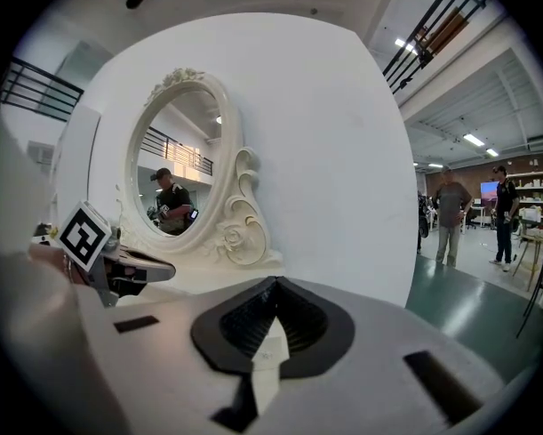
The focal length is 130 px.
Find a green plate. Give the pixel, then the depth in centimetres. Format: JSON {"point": null, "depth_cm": null}
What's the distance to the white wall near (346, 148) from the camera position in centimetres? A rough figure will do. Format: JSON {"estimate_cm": 36}
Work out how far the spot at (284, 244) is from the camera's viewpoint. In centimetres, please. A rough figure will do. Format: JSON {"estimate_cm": 40}
